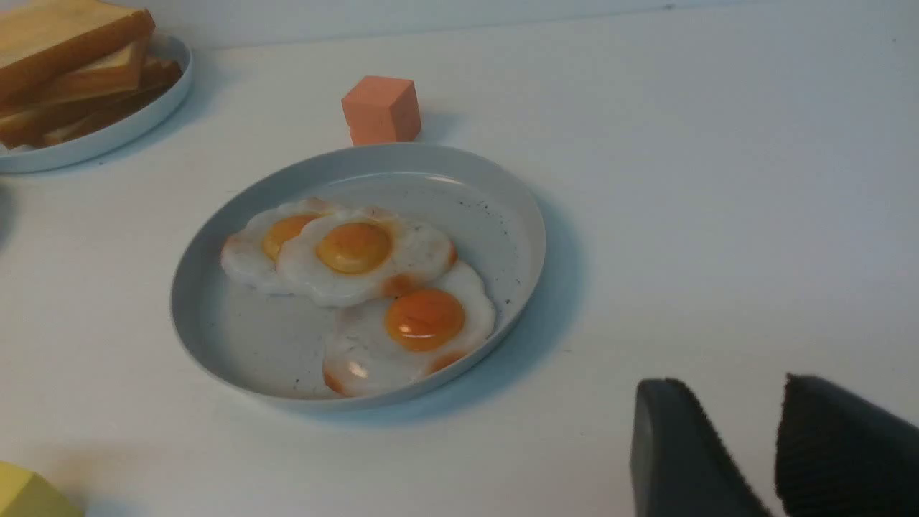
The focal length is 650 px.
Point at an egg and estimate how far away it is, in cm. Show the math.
Location: (355, 248)
Edges: (278, 272), (447, 235)
Apparent span = √((447 − 278)² + (272 − 235)²) = 173 px
Physical span ≈ 8.9 cm
Depth = focal length × physical span ÷ apparent span = 650 × 8.9 ÷ 173 = 33.4 cm
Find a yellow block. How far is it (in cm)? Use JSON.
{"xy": [29, 495], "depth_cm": 23.5}
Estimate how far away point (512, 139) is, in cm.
41.7
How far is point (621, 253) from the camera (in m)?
0.331
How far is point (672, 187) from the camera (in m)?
0.365
